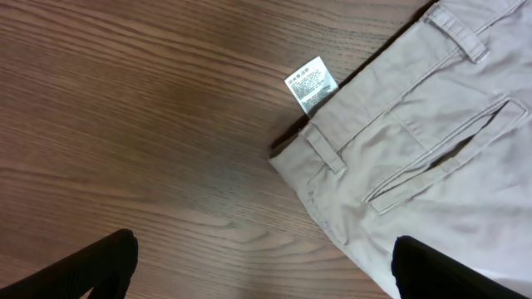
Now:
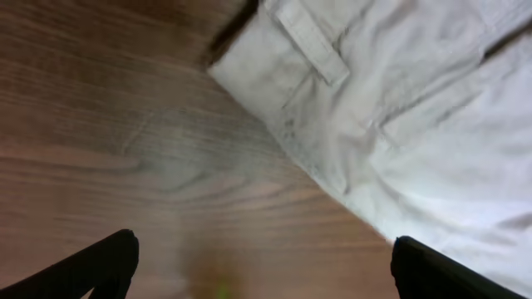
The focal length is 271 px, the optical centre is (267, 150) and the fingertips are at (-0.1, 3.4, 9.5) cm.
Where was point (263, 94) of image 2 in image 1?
[297, 175]
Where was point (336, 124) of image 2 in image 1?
[340, 197]
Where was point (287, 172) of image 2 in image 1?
[320, 235]
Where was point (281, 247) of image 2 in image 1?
[316, 296]
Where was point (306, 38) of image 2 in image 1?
[322, 148]
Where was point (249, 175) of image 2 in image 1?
[296, 237]
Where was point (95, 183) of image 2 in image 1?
[200, 233]
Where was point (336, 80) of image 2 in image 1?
[339, 171]
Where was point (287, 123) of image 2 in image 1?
[309, 193]
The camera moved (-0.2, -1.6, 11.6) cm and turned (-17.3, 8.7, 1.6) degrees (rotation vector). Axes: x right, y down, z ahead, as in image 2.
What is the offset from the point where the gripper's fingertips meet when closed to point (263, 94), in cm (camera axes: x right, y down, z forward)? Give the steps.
In image 1: (297, 175)
Lens distortion: small
Without the rotation = (297, 175) rotated by (17.3, -8.7, -1.6) degrees = (255, 92)
Parallax in x = 255 - 263 = -8 px, too small to triangulate
Estimated depth ≈ 15.5 cm
Right of the camera = (x - centre x) · depth / focal length = (263 - 267) · 15.5 / 271 = -0.2 cm
Down from the camera = (y - centre y) · depth / focal length = (94 - 150) · 15.5 / 271 = -3.2 cm
Offset = (right, down, depth) - fingertips = (-0.2, -3.2, 15.5) - (-0.1, 3.4, 9.5) = (-0.1, -6.6, 6.0) cm
Is that point where the fingertips would close? no
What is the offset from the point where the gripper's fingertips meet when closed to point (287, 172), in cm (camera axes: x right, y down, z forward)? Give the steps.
In image 1: (320, 235)
Lens distortion: small, but there's too little parallax to triangulate reliably
Estimated depth ≈ 18.6 cm
Right of the camera = (x - centre x) · depth / focal length = (287 - 267) · 18.6 / 271 = 1.4 cm
Down from the camera = (y - centre y) · depth / focal length = (172 - 150) · 18.6 / 271 = 1.5 cm
Offset = (right, down, depth) - fingertips = (1.4, 1.5, 18.6) - (-0.1, 3.4, 9.5) = (1.5, -1.9, 9.1) cm
Is that point where the fingertips would close? no
